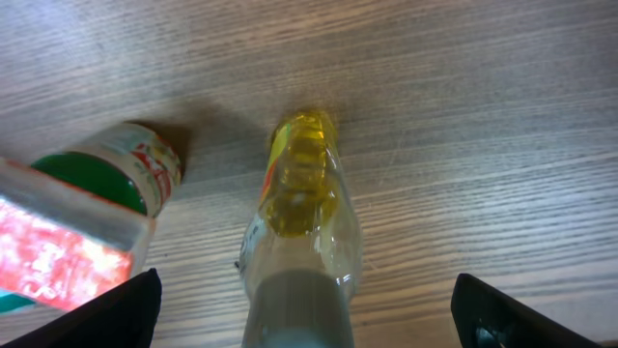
my fingertips and the bottle at pixel (301, 249): how far apart? Give it in centimeters. No need to be exact. Approximately 1 cm
